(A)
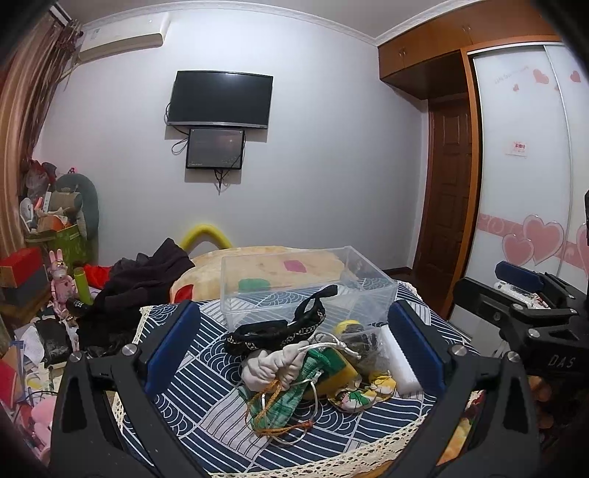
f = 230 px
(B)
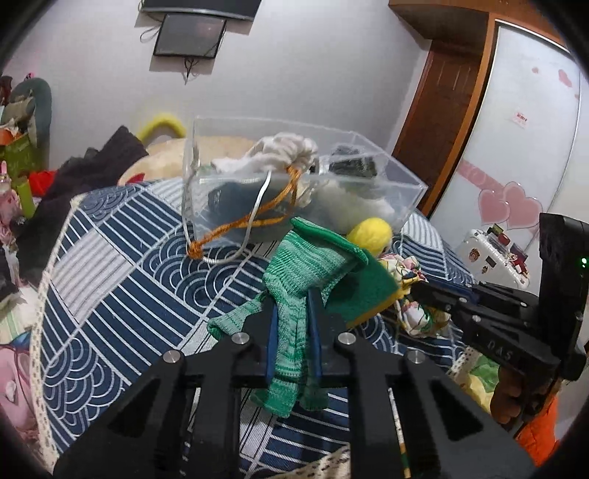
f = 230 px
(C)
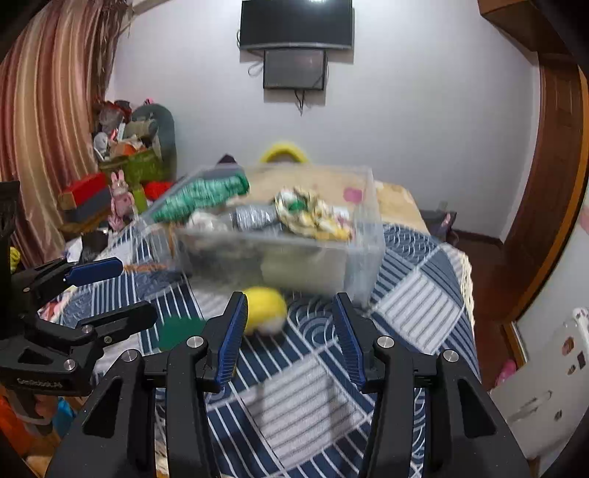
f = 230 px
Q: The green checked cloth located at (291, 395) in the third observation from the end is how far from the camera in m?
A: 0.18 m.
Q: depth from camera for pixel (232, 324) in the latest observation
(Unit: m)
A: 0.09 m.
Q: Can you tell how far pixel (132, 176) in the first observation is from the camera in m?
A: 1.26 m.
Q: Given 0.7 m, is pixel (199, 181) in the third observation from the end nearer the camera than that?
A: Nope.
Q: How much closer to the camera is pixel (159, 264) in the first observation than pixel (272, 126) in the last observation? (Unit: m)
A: 0.61 m.
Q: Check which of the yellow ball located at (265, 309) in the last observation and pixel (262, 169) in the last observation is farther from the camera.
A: Pixel (262, 169) in the last observation.
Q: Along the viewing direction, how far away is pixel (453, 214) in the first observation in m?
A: 1.74 m.
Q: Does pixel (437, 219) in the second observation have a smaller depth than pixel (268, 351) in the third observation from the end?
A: Nope.
